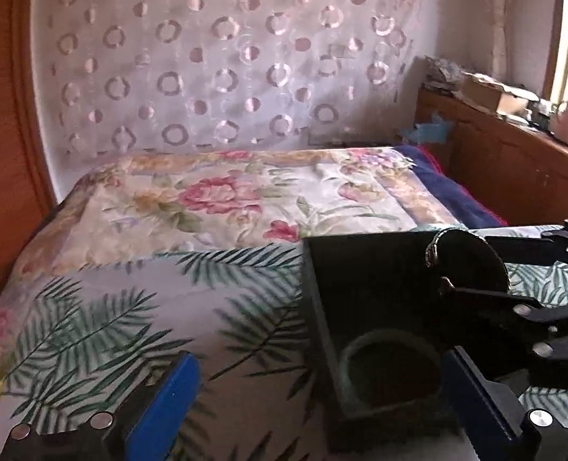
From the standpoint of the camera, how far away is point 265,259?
288 mm

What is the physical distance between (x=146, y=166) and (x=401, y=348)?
1.214 meters

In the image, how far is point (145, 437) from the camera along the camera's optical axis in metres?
0.068

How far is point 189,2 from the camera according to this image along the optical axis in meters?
1.455

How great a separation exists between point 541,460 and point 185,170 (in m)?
1.253

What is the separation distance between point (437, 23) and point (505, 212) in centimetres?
138.1

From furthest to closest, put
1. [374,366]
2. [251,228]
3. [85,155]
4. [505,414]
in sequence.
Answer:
[85,155]
[251,228]
[374,366]
[505,414]

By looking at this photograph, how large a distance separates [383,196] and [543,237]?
0.893 metres

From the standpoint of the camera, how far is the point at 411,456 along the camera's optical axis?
138mm

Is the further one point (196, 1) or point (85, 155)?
point (85, 155)

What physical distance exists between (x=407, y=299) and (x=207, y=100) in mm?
1861

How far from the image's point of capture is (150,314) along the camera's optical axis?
23.2 centimetres

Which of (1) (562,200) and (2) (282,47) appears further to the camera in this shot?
(2) (282,47)

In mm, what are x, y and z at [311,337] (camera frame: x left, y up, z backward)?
(-17, -68, -198)

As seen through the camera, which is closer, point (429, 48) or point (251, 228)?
point (251, 228)

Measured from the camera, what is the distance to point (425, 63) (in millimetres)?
1856

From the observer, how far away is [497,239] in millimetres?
177

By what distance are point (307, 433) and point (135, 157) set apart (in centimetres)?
131.7

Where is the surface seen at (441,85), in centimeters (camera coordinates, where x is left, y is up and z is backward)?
(-98.6, 97.5, -179.1)

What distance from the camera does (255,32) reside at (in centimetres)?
163.0

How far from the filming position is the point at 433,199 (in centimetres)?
101.9

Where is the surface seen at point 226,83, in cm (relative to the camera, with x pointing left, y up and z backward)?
(35.6, 87.0, -177.0)

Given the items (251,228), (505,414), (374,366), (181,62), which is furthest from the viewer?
(181,62)
